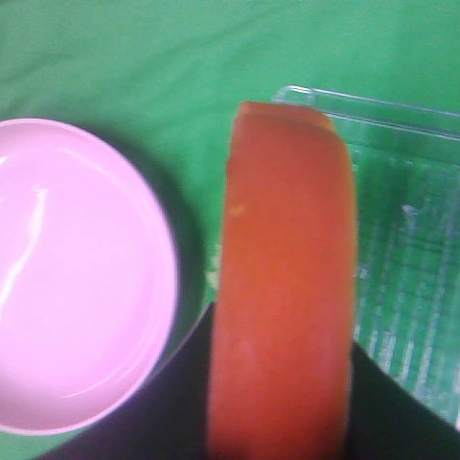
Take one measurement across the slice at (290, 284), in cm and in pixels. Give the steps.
Real span ≈ 1.9 cm
Opposite edges: (220, 280), (352, 288)
Apparent span = sqrt((352 - 220)^2 + (288 - 280)^2) = 132 px
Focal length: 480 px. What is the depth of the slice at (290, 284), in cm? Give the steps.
Depth = focal length * real span / apparent span = 480 * 1.9 / 132 = 6.9 cm
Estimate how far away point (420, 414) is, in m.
0.074
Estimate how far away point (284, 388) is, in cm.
6.3
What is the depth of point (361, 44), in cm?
30.9
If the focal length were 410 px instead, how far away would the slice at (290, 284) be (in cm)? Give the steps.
Depth = focal length * real span / apparent span = 410 * 1.9 / 132 = 5.9 cm
